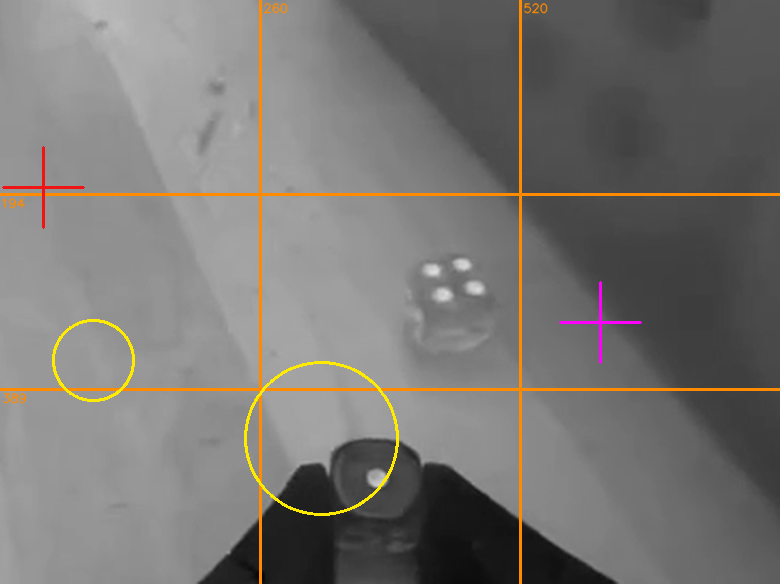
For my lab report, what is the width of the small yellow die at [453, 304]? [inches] I'd put it at 0.6 inches.
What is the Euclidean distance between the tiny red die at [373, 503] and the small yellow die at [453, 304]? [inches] Around 1.9 inches.
